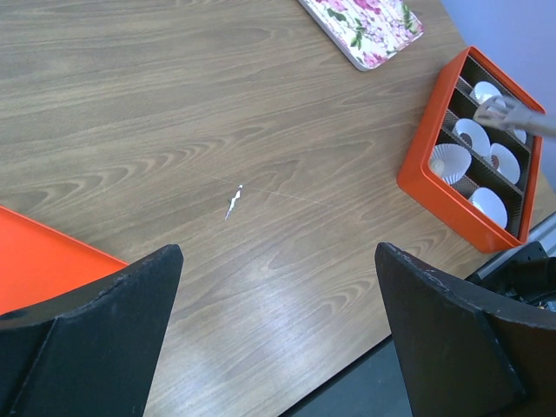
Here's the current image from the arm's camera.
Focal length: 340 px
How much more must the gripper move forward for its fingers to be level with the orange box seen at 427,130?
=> ~33.6 cm
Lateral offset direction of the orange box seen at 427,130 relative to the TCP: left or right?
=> Right
